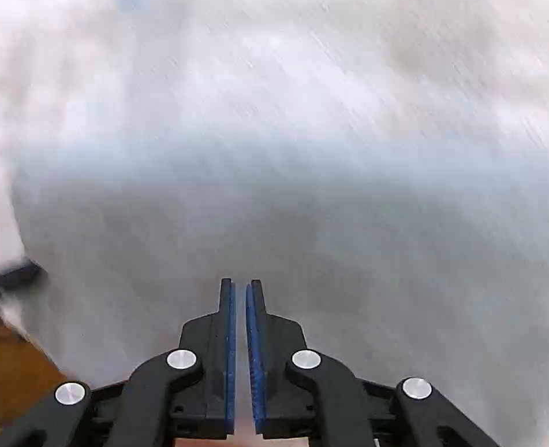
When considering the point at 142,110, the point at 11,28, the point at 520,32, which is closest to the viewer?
the point at 520,32

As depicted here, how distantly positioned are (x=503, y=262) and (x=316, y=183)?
0.13m

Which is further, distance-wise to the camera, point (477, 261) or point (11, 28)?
point (11, 28)

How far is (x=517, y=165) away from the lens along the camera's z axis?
0.18 m

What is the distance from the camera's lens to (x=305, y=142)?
221 mm

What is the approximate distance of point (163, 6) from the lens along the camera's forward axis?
0.814 feet

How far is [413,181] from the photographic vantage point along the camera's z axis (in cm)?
20.3

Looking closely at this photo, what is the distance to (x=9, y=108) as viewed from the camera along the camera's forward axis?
0.32 metres

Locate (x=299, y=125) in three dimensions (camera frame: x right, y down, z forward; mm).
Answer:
(16, -61, 221)

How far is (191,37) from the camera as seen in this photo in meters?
0.24

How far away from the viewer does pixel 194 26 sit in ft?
0.79

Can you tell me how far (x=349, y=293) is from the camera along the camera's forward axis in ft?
0.71

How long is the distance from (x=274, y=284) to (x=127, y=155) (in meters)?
0.15

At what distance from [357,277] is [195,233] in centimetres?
11.2

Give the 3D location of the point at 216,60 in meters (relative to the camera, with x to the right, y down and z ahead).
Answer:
(-0.039, -0.116, 0.236)

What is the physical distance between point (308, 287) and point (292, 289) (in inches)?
0.40

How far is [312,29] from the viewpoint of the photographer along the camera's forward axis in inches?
8.39

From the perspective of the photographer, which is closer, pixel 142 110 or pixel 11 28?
pixel 142 110

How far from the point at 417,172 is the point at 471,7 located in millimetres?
113

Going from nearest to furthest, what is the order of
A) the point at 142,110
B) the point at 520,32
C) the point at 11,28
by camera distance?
the point at 520,32 < the point at 142,110 < the point at 11,28

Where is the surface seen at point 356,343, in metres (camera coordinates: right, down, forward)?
(0.053, 0.075, 0.215)

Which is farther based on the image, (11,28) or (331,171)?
(11,28)

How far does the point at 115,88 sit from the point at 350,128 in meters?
0.20
